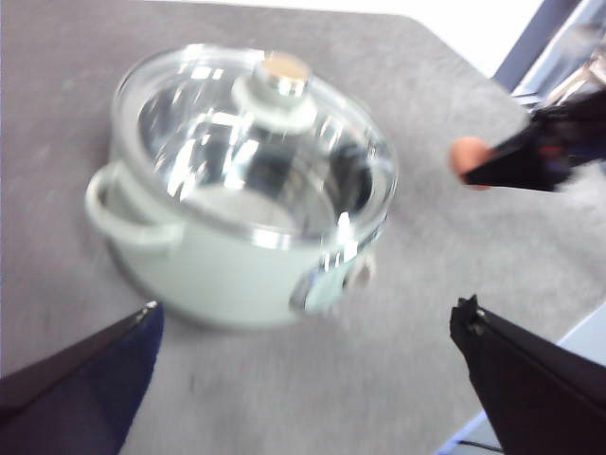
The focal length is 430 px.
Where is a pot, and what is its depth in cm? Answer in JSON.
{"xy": [238, 257], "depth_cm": 29.7}
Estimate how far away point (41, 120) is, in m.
0.477
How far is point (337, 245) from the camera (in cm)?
31.9
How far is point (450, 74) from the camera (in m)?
0.947
